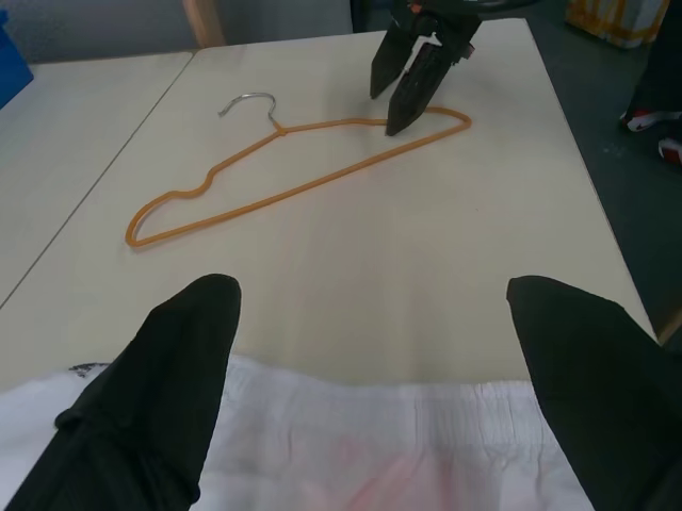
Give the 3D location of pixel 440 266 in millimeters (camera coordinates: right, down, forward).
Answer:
(58, 6, 244)

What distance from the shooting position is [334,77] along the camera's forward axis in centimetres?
42.3

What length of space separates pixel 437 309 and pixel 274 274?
0.101m

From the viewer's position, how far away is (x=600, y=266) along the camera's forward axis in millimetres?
228

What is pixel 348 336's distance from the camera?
0.221m

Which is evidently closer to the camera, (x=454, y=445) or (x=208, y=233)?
(x=454, y=445)

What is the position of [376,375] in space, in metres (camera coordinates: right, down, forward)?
(0.017, 0.057, 0.203)

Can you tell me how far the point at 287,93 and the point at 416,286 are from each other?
0.273 metres

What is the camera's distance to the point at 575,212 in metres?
0.259

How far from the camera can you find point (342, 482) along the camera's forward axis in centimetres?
16.4

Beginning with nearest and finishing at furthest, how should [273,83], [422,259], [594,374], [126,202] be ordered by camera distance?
1. [594,374]
2. [422,259]
3. [126,202]
4. [273,83]

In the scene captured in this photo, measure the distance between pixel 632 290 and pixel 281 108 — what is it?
31.9 cm

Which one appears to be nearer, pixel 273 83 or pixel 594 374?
pixel 594 374

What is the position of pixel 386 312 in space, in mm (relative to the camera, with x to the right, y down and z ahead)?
(24, 30, 228)

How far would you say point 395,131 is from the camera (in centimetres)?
33.7

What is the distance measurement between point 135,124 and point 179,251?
0.221 m

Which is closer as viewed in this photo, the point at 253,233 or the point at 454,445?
the point at 454,445

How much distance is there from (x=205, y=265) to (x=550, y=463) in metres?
0.218

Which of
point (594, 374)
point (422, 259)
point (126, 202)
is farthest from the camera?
point (126, 202)

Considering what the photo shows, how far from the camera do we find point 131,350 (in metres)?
0.067

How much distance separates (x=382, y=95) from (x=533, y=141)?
0.141 m

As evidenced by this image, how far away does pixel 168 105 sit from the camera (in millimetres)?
448

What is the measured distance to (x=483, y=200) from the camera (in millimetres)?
276
